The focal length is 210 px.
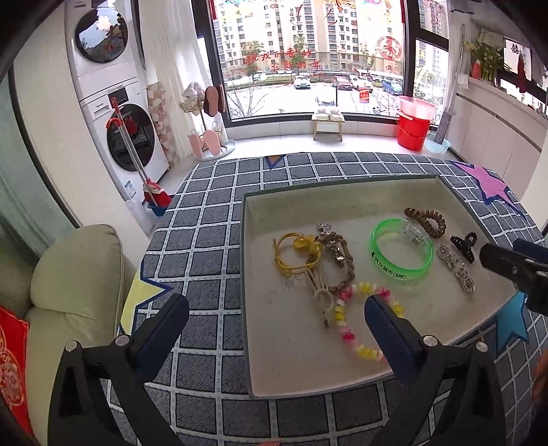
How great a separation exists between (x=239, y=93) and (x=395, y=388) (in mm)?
2068

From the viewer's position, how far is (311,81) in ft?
4.839

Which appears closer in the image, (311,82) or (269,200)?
(269,200)

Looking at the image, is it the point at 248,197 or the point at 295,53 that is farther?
the point at 295,53

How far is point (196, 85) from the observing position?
1.241 metres

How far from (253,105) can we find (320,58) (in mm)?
752

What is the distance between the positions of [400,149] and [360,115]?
47.5 cm

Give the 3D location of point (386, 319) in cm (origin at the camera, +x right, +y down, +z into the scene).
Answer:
(4.8, 3.7, 7.8)

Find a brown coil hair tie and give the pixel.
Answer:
[426, 221]

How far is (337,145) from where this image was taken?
5.146 feet

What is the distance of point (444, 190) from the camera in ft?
0.759

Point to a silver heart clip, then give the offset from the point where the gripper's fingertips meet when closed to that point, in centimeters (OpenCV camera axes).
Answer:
(455, 261), offset (20.2, -0.4, 4.3)

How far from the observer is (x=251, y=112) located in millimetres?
1722

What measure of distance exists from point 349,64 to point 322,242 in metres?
1.931

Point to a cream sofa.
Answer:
(75, 285)

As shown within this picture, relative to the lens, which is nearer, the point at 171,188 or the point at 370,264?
the point at 370,264

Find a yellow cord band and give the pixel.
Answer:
[295,254]

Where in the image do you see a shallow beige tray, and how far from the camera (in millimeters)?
[284,336], 159 millimeters

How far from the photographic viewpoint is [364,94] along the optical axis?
1496mm

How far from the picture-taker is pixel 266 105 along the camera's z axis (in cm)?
167.1

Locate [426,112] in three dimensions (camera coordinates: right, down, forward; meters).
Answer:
(1.254, -1.014, 1.203)

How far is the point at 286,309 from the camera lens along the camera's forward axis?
17.6 cm

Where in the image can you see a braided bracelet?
(350, 266)
